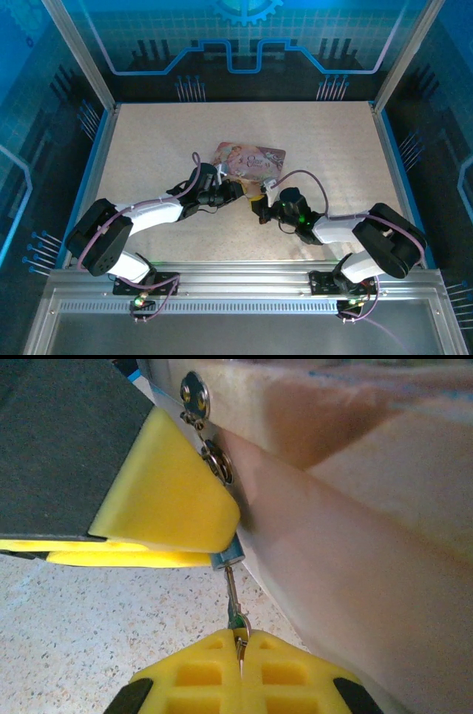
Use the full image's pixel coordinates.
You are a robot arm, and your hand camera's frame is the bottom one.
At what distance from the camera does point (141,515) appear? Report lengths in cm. 6.9 cm
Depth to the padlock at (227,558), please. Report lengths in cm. 9.2 cm
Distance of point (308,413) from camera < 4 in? yes
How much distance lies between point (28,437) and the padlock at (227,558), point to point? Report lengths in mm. 59 mm
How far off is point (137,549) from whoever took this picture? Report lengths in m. 0.083 m
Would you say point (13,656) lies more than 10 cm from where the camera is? yes
